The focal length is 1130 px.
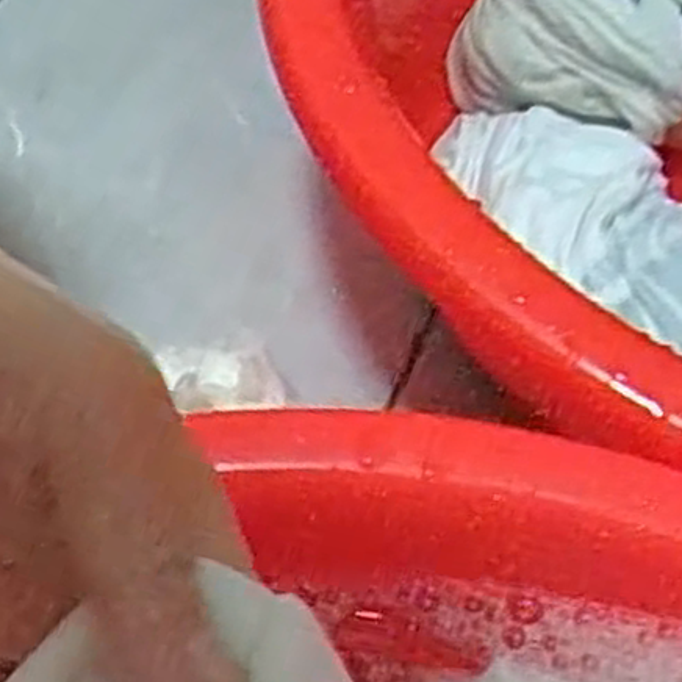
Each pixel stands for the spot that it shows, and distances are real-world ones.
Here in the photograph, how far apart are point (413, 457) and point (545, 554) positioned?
0.042 meters

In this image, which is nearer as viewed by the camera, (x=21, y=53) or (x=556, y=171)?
(x=556, y=171)

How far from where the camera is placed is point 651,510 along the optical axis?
284 millimetres

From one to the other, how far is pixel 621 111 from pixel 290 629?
0.342 metres

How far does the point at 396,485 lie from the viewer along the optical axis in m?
0.293

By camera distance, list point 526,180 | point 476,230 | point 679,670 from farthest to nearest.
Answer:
point 526,180
point 476,230
point 679,670

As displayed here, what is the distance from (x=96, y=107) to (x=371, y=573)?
39.0 centimetres

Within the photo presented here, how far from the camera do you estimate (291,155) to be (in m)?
0.567

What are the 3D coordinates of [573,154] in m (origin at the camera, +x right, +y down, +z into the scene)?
(0.094, -0.076, 0.460)

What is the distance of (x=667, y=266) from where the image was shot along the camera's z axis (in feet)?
1.391

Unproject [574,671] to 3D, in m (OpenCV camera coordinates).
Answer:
(0.059, 0.084, 0.289)

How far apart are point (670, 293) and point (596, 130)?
9.7cm

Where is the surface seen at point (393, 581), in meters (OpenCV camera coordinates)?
(0.014, 0.063, 0.301)

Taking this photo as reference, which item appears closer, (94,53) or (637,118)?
(637,118)

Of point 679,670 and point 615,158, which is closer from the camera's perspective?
point 679,670

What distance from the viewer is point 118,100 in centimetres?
60.7

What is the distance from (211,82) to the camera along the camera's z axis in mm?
580

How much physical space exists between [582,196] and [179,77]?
0.247 m

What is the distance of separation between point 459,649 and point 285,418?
0.075 meters

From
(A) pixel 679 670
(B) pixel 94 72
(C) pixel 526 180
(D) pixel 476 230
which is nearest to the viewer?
(A) pixel 679 670

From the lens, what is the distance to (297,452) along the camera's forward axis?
0.295 m

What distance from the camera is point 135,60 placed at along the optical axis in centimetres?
60.6

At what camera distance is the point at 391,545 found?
299 mm
